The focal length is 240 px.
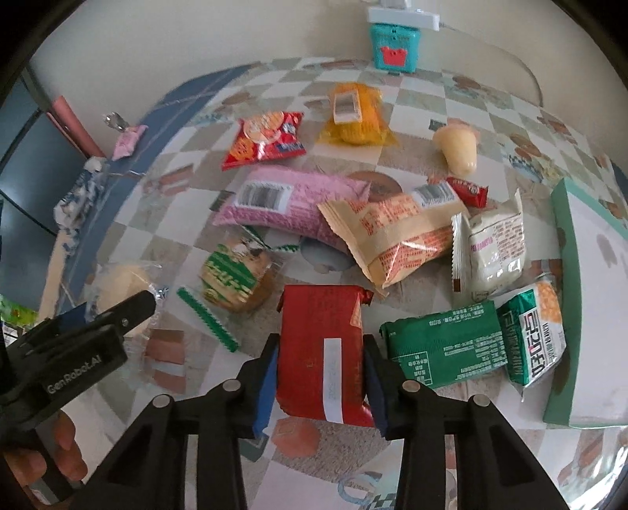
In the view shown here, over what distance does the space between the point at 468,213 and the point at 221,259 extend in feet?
0.572

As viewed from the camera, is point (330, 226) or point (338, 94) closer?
point (330, 226)

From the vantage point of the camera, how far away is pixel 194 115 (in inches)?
11.91

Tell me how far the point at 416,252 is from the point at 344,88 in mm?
195

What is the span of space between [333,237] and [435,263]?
74 millimetres

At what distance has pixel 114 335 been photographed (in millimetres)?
81

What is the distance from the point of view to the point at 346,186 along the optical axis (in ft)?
0.509

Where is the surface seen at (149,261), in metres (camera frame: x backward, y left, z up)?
(-0.196, 0.166, 0.015)

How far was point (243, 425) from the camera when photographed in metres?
0.061

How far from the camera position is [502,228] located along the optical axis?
0.384 feet

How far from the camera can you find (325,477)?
0.372 ft

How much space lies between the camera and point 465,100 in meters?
0.227

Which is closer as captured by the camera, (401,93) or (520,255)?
(520,255)

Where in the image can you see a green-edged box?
[589,275]

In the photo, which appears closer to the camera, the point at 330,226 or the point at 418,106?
the point at 330,226

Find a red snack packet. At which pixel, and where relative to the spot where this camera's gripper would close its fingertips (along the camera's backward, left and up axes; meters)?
(322, 341), offset (0.021, -0.001, 0.007)

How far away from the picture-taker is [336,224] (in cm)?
13.6

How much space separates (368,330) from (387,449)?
0.262 ft

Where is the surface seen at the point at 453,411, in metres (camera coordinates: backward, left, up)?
(-0.064, -0.046, -0.046)

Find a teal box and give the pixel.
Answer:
(395, 49)
